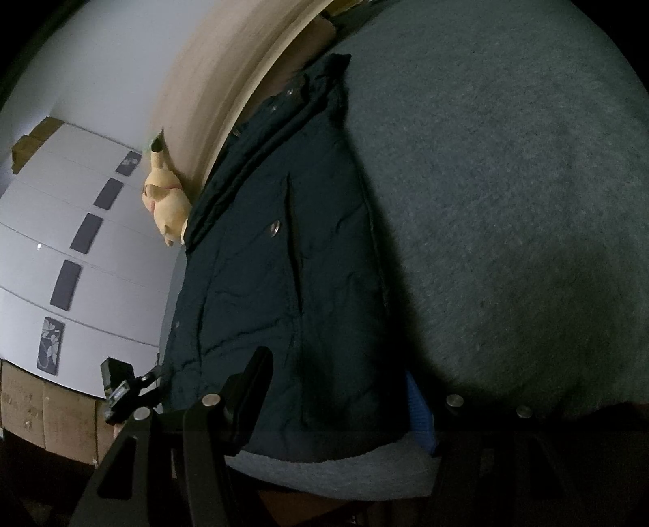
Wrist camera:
- Guess how far the surface at (510, 191) is from the lens. Answer in inches.
- about 3.5in
- Could you check which is nearer to the camera, the surface at (416, 88) or the surface at (190, 125)?
- the surface at (416, 88)
- Distance from camera to the surface at (270, 143): does it exceed 6in? (Y/N)
- Y
- Estimate depth: the surface at (500, 250). Answer in inches.
- about 3.5in
- i need the depth for the surface at (519, 182)
Answer in inches.
- about 3.4in
- please estimate depth for the surface at (372, 301)
Answer in inches.
- about 4.3in
- how far is it the surface at (190, 125) to the surface at (372, 301)
Answer in inches.
- about 34.2in
- what's the real distance the surface at (519, 182) to the surface at (270, 143)
Answer in inches.
- about 12.2in
